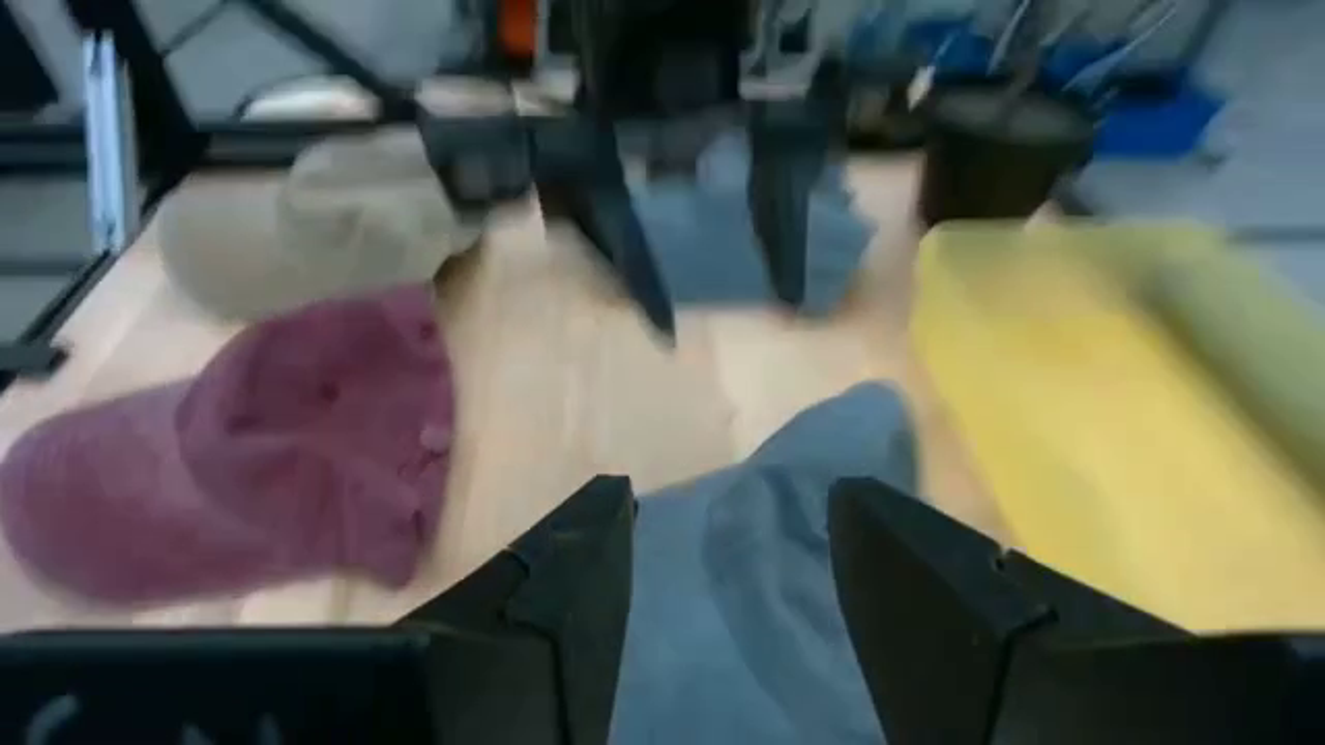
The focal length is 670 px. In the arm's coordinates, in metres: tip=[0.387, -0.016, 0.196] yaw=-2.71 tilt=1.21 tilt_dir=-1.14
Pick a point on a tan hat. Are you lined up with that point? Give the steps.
Tan hat: at (346, 228)
Going straight down, the gripper lands: below the picture
Gap right in the picture ≈ -0.217 m
Gap up in the picture ≈ 0.313 m
Picture right, in the arm's axes = (cos(yaw), sin(yaw)) = (cos(-2.71), sin(-2.71)) = (-0.908, -0.418)
Picture up, in the arm's axes = (-sin(yaw), cos(yaw)) = (0.418, -0.908)
Move = gap right × picture right + gap up × picture up = -0.217 × (-0.908, -0.418) + 0.313 × (0.418, -0.908) = (0.328, -0.193) m
Goal = tip + move = (0.387, -0.016) + (0.328, -0.193) = (0.715, -0.209) m
Distance to move = √(0.328² + (-0.193)²) = 0.381 m
Lined up (within 0.02 m)? 0.381 ≥ 0.02, so no
